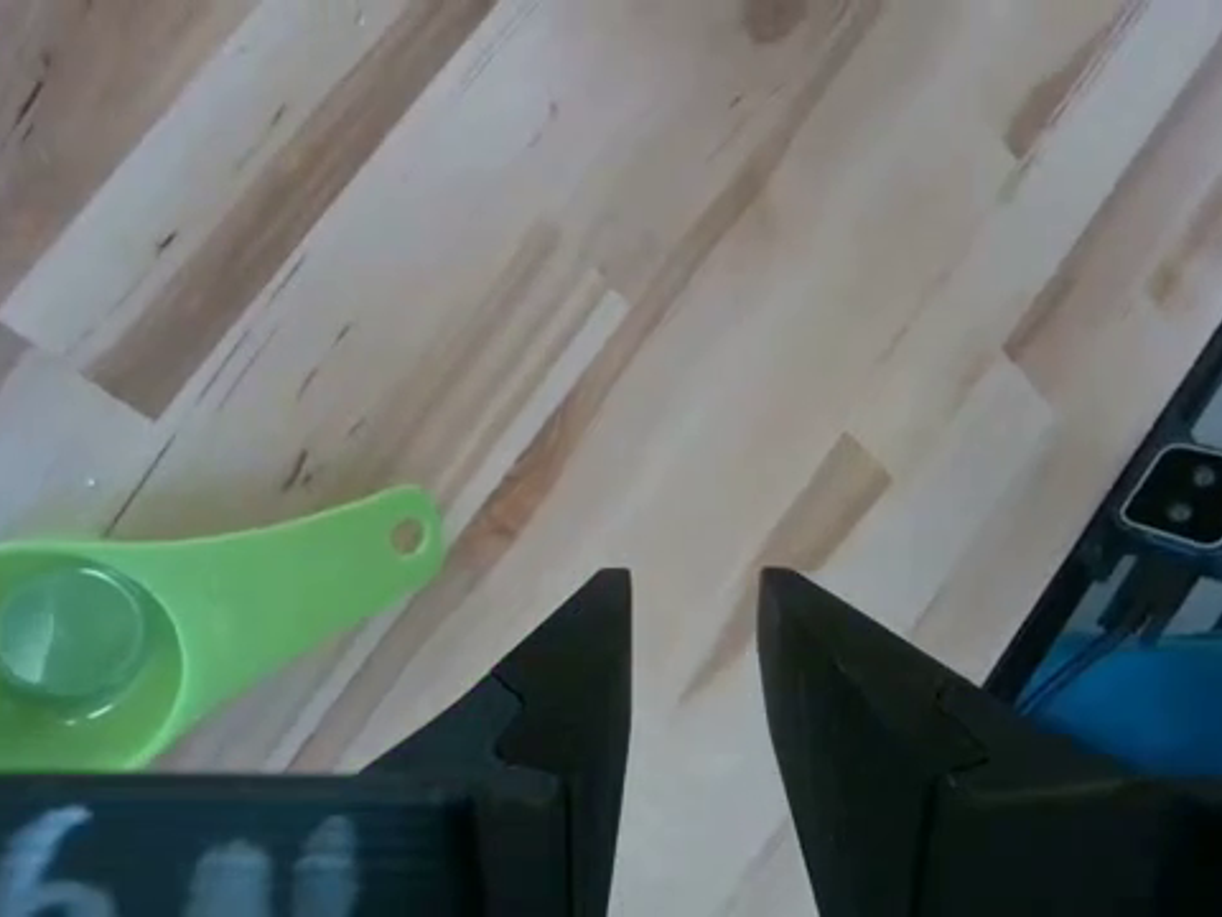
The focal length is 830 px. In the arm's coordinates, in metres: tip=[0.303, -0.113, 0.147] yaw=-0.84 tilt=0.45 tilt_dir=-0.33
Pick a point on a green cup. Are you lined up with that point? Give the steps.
Green cup: at (52, 668)
Where the gripper would land: (465, 463)
Error right in the picture ≈ -0.113 m
Error up in the picture ≈ -0.049 m
Picture right, in the arm's axes = (cos(yaw), sin(yaw)) = (cos(-0.84), sin(-0.84)) = (0.667, -0.745)
Picture up, in the arm's axes = (-sin(yaw), cos(yaw)) = (0.745, 0.667)
Move = error right * picture right + error up * picture up = -0.113 * (0.667, -0.745) + (-0.049) * (0.745, 0.667) = (-0.112, 0.052) m
Goal = tip + move = (0.303, -0.113) + (-0.112, 0.052) = (0.191, -0.061) m
Length of the move = sqrt((-0.112)^2 + 0.052^2) = 0.123 m
Lined up (within 0.02 m)? 0.123 >= 0.02, so no
